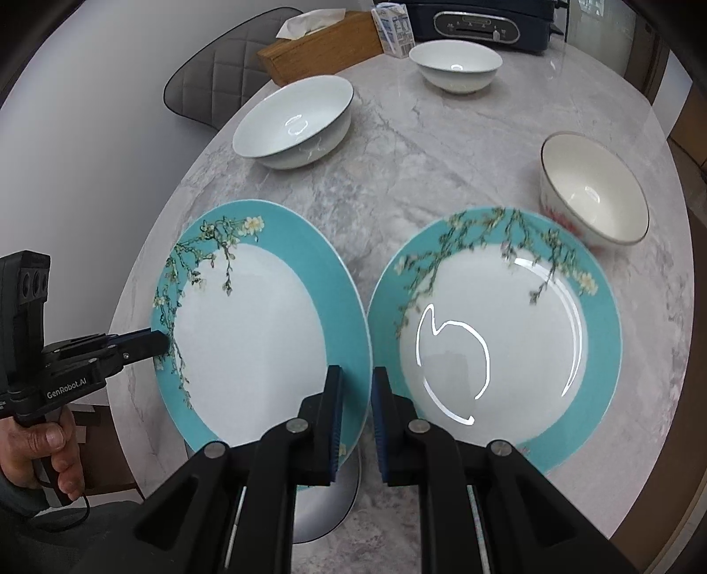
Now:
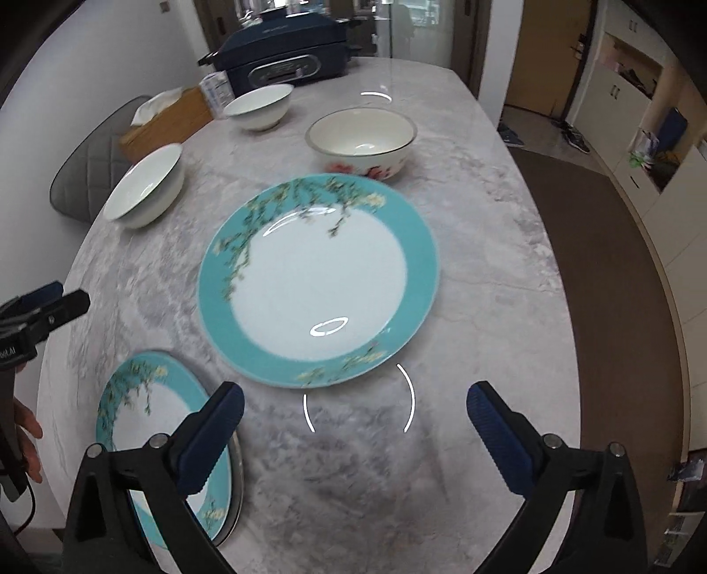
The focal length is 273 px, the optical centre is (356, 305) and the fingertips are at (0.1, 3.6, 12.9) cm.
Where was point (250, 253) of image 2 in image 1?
[436, 280]
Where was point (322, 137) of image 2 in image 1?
[553, 166]
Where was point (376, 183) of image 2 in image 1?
[594, 262]
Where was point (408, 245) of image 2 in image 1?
[593, 354]
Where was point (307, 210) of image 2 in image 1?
[513, 252]
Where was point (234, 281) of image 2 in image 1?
[409, 312]
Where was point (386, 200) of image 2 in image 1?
[598, 290]
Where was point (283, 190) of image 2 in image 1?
[496, 217]
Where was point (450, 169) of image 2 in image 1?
[647, 258]
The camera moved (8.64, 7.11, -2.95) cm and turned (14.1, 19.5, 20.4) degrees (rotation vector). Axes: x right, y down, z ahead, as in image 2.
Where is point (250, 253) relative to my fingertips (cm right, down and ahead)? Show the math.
In image 1: (436, 280)
Lens distortion: too large to triangulate
Estimated depth ≈ 23.2 cm
Right of the camera ≈ -9.6 cm
Down from the camera ≈ -4.7 cm
From the fingertips = (right, down, depth) − fingertips = (-9.6, -4.7, 23.2) − (0.1, 3.6, 12.9) = (-9.7, -8.3, 10.3) cm
Between the fingers? no
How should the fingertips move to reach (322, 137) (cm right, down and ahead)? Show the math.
In image 1: (553, 166)
Lens distortion: too large to triangulate
Estimated depth ≈ 24.8 cm
Right of the camera ≈ -3.6 cm
Down from the camera ≈ -17.7 cm
From the fingertips = (right, down, depth) − fingertips = (-3.6, -17.7, 24.8) − (0.1, 3.6, 12.9) = (-3.7, -21.3, 11.9) cm
Between the fingers? no
